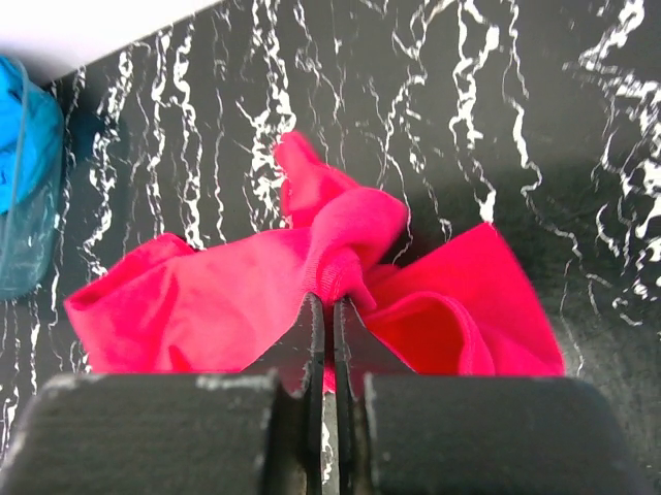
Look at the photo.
For this image, determine the depth of point (286, 68).
(1) 45.8 centimetres
(2) 90.6 centimetres
1
For this image, determine the depth of point (334, 21).
(1) 108.2 centimetres
(2) 169.1 centimetres
(3) 44.3 centimetres
(4) 69.2 centimetres
3
For this image, determine the depth of point (644, 448).
(1) 15.8 centimetres
(2) 85.8 centimetres
(3) 48.8 centimetres
(4) 27.7 centimetres
4
